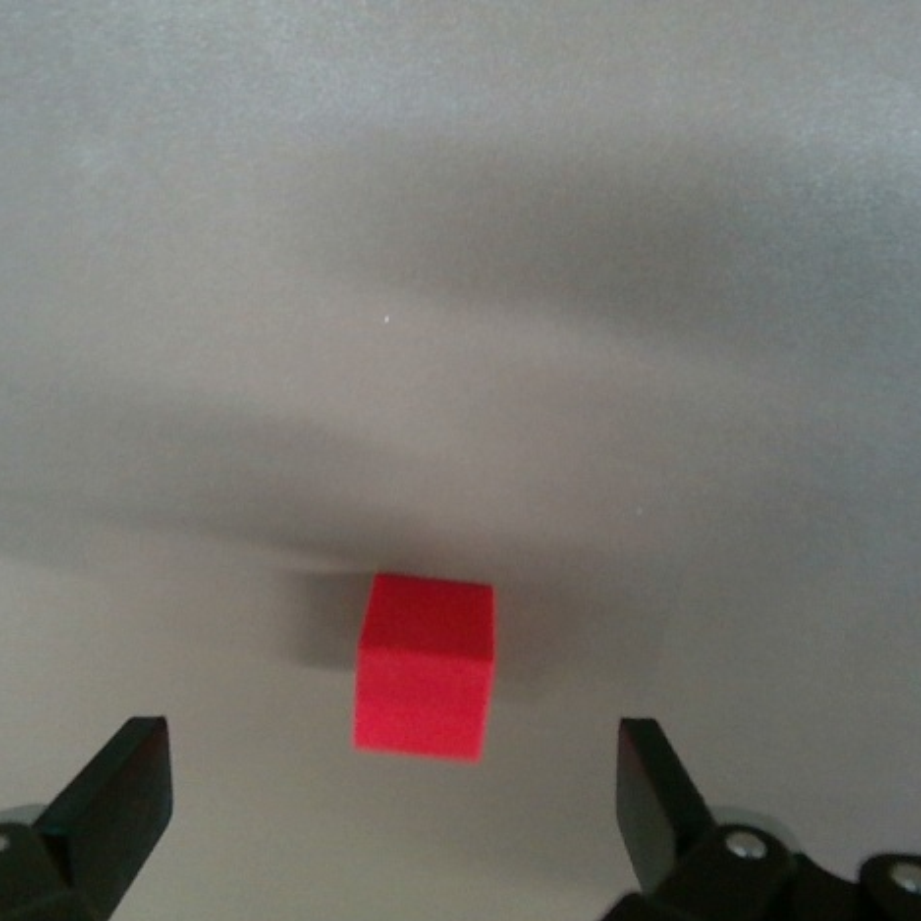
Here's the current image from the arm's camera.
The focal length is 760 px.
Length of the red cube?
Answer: 4.6 centimeters
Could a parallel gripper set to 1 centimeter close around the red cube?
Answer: no
